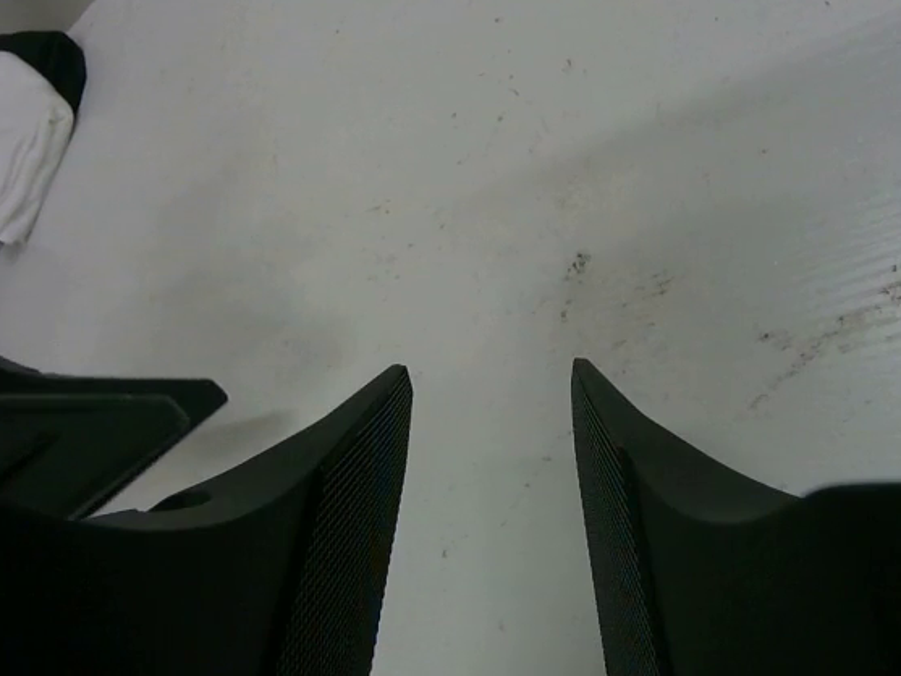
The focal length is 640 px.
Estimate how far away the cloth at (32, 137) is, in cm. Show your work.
Actual size ≈ 15.1 cm
Opposite edges: (32, 68), (32, 227)
Size in pixels = 227 - 68 = 159 px
Distance = focal length × actual size / size in pixels = 640 × 15.1 / 159 = 60.8 cm
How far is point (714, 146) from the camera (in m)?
0.198
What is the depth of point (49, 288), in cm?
54.9
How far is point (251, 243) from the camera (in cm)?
35.5
